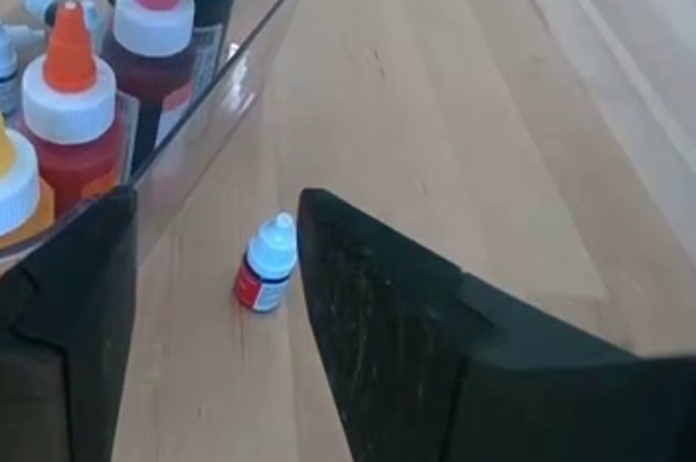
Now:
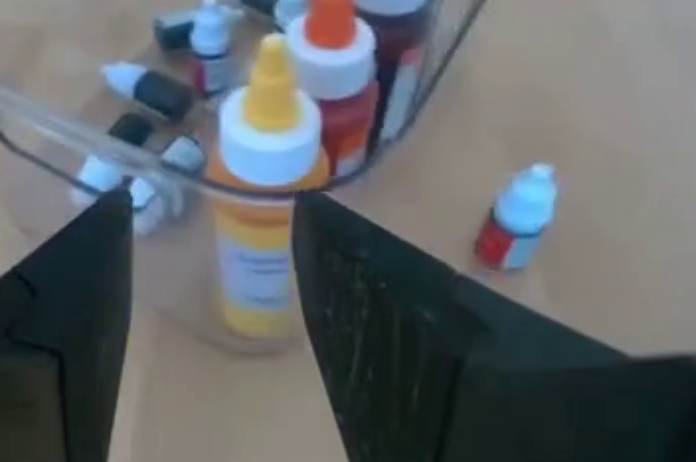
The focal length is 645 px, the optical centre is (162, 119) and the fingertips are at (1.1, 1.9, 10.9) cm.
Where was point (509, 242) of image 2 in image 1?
[259, 286]
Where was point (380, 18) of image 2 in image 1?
[142, 59]
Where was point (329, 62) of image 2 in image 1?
[64, 105]
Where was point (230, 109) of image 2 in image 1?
out of view
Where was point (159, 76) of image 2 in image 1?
out of view
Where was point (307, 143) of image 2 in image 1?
[20, 193]
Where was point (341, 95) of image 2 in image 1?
[78, 140]
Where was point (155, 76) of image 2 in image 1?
out of view
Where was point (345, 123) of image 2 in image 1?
[86, 167]
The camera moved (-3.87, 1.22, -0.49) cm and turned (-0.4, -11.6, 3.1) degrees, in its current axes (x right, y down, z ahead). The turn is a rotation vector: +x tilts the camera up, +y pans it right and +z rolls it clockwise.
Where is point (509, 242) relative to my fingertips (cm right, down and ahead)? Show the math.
Same point in image 1: (259, 286)
Lens distortion: small
Corrected for the turn = (259, 286) rotated by (0.4, 11.6, -3.1) degrees = (408, 281)
Parallax in x = 408 - 509 = -101 px
Pixels from centre = 408 - 162 = 246 px
Depth = (focal length · move right - pixels from centre · move ahead) / parallax = (645 · (-3.87) - 246 · (-0.49)) / (-101) = (-2496.15 - (-120.54)) / (-101) = -2375.61 / (-101) = 23.5 cm
Right of the camera = (x - centre x) · depth / focal length = (509 - 162) · 23.5 / 645 = 12.6 cm
Down from the camera = (y - centre y) · depth / focal length = (242 - 119) · 23.5 / 645 = 4.5 cm
From the fingertips = (right, down, depth) - fingertips = (12.6, 4.5, 23.5) - (1.1, 1.9, 10.9) = (11.5, 2.6, 12.6) cm
Between the fingers? no
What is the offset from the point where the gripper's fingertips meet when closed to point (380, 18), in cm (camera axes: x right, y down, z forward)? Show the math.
Same point in image 1: (142, 59)
Lens distortion: small
Corrected for the turn = (142, 59) rotated by (0.4, 11.6, -3.1) degrees = (270, 51)
Parallax in x = 270 - 380 = -110 px
Pixels from centre = 270 - 162 = 108 px
Depth = (focal length · move right - pixels from centre · move ahead) / parallax = (645 · (-3.87) - 108 · (-0.49)) / (-110) = (-2496.15 - (-52.92)) / (-110) = -2443.23 / (-110) = 22.2 cm
Right of the camera = (x - centre x) · depth / focal length = (380 - 162) · 22.2 / 645 = 7.5 cm
Down from the camera = (y - centre y) · depth / focal length = (18 - 119) · 22.2 / 645 = -3.5 cm
From the fingertips = (right, down, depth) - fingertips = (7.5, -3.5, 22.2) - (1.1, 1.9, 10.9) = (6.4, -5.4, 11.3) cm
Between the fingers? no
